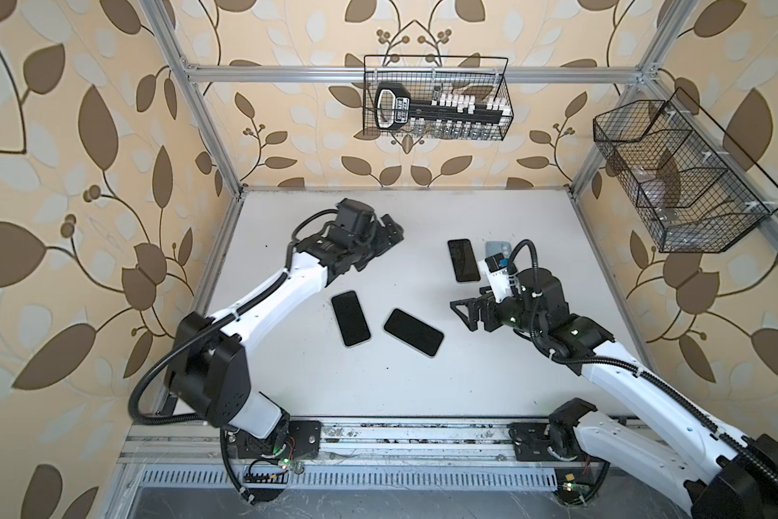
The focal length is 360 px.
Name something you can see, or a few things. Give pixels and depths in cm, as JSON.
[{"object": "black phone", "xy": [403, 324], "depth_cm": 92.3}, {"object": "black phone", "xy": [353, 323], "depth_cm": 91.7}, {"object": "black tool in basket", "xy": [395, 109], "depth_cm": 85.3}]
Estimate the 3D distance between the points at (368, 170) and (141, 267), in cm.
69.8
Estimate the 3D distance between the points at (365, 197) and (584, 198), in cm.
75.7
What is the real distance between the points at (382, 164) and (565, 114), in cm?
56.4
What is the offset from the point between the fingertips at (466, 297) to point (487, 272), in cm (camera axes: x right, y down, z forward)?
2.2, -6.6, -8.5
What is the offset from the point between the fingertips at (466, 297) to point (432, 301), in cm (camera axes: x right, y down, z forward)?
-5.8, 3.8, 12.7
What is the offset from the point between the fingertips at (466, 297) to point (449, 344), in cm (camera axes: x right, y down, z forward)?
-2.2, 13.6, 8.9
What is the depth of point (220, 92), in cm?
100.4
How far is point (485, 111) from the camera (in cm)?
83.9
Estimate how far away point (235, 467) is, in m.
0.730
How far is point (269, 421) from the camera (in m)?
0.626
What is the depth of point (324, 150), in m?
1.139
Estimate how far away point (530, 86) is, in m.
0.974
